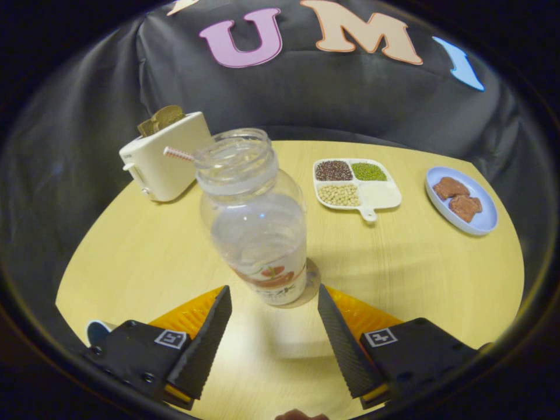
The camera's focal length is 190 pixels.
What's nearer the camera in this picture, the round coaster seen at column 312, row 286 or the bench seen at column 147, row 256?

the round coaster

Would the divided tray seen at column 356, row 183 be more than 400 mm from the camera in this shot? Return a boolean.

false

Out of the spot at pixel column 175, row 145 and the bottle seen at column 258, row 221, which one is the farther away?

the spot at pixel column 175, row 145

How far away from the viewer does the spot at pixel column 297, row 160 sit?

about 428 mm

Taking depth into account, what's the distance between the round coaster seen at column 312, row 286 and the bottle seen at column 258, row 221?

about 155 mm

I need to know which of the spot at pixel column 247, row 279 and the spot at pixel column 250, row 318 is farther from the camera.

the spot at pixel column 250, row 318

